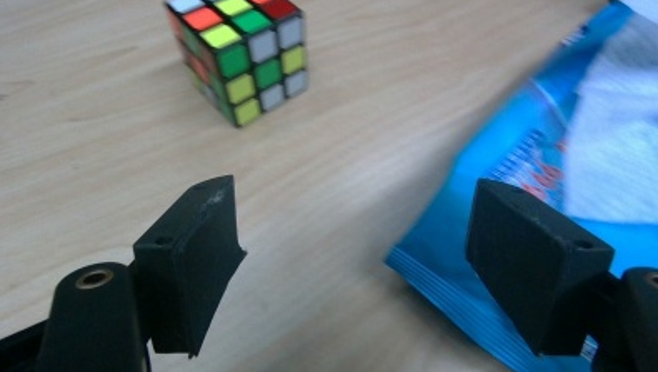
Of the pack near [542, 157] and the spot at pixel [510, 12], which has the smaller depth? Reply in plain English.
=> The nearer one is the pack near [542, 157].
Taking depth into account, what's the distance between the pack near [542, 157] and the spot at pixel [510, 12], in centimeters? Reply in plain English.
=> It comes to 14.9 cm.
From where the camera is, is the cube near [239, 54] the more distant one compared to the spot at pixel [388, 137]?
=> No
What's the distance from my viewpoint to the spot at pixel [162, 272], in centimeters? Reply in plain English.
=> Maybe 6.8 cm.
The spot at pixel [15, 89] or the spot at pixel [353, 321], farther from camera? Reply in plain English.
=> The spot at pixel [15, 89] is the farther one.
